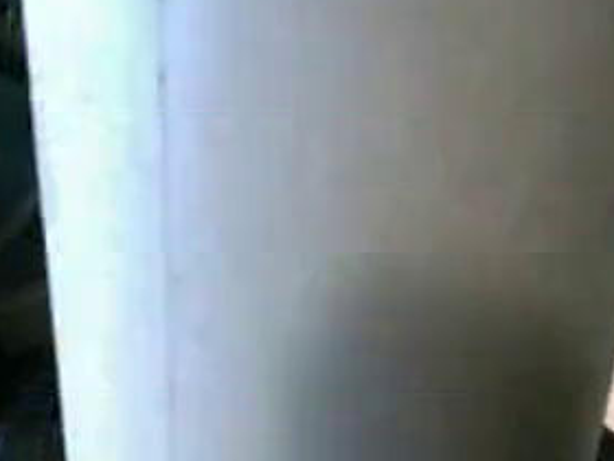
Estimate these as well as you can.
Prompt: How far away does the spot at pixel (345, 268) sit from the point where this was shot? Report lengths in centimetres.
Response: 5.0 cm

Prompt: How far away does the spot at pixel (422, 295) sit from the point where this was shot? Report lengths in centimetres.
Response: 5.2 cm

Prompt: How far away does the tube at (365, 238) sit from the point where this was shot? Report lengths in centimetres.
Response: 5.0 cm

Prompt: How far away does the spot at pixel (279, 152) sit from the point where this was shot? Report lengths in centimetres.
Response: 4.8 cm

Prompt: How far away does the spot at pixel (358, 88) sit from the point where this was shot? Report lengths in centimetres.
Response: 4.7 cm

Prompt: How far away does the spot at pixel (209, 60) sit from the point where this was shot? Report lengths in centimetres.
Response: 4.7 cm

